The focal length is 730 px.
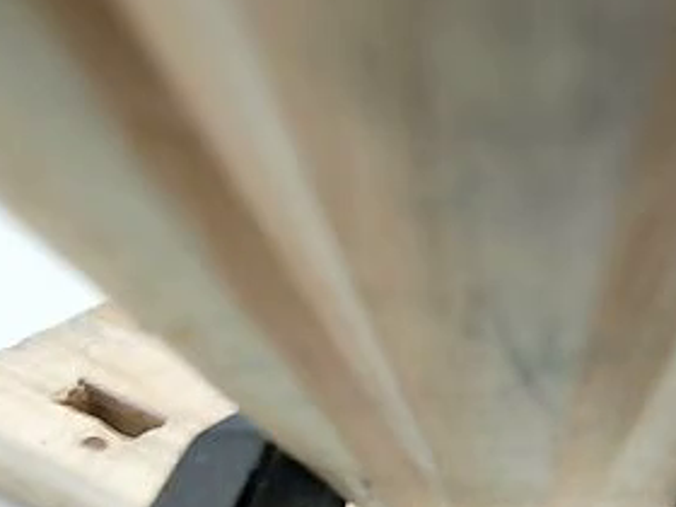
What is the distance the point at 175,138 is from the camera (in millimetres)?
51

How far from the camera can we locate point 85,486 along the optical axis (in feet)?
0.668

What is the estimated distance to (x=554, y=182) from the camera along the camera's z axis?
1.78 inches

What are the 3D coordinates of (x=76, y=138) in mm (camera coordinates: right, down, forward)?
(-15, -7, 49)

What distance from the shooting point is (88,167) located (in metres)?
0.050

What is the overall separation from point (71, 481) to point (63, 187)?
0.581 feet

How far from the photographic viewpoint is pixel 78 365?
9.56 inches

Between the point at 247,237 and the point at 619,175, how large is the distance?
1.02 inches

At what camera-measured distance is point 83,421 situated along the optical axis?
222mm

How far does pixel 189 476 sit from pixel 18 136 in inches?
1.47

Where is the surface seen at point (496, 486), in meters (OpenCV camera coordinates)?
(0.015, 0.022, 0.066)

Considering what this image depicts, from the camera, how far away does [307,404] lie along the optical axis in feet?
0.206

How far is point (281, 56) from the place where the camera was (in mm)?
47

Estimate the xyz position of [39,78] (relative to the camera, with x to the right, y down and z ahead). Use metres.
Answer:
(-0.016, -0.010, 0.047)

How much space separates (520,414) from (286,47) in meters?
0.033

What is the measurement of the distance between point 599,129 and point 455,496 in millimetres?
41

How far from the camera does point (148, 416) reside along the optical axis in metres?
0.224
